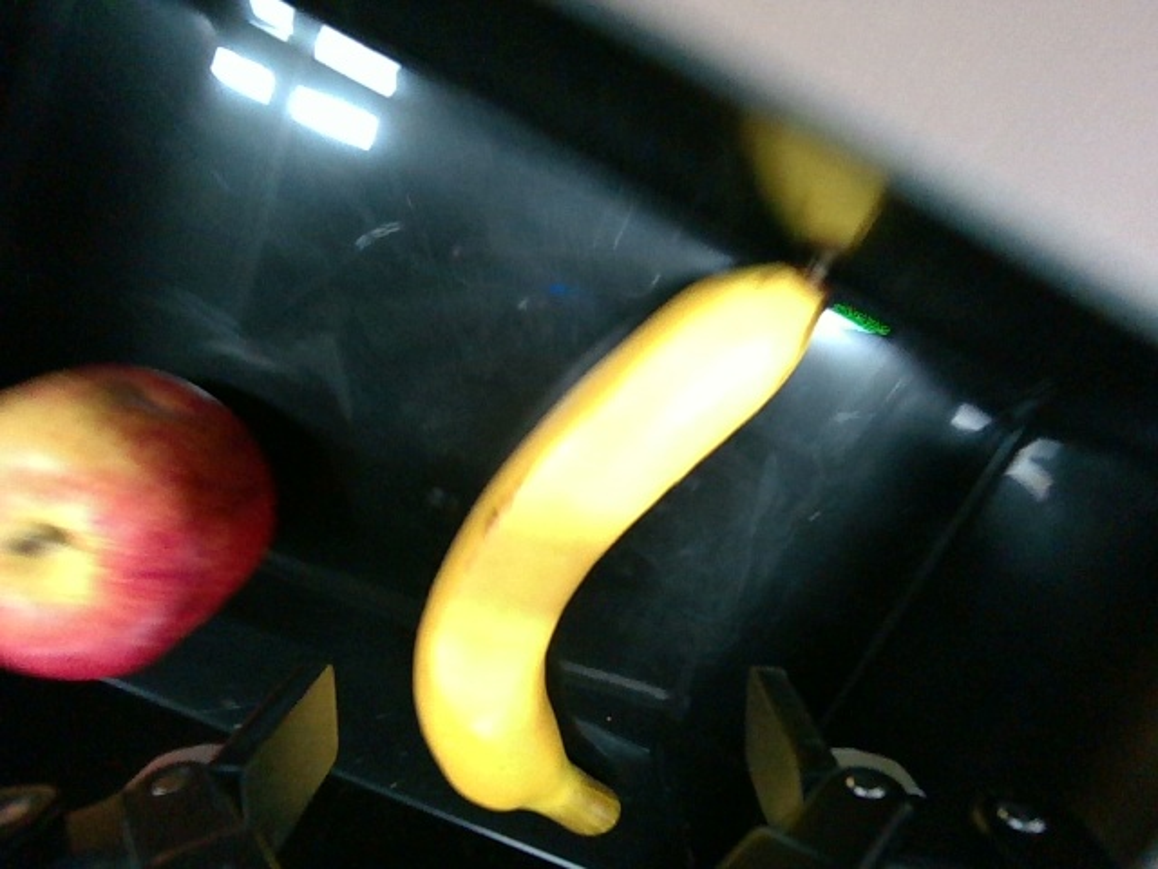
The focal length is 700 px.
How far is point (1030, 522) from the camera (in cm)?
19.8
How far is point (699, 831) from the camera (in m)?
0.25
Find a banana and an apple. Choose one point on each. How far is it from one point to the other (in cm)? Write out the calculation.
Banana: at (701, 366), depth ≈ 16.9 cm
Apple: at (134, 480), depth ≈ 15.4 cm
Difference across the image ≈ 13.0 cm
Depth difference = 16.9 − 15.4 = 1.5 cm
Total distance = √(difference across the image² + depth difference²) = √(13.0² + 1.5²) = 13.1 cm
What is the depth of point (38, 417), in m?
0.15
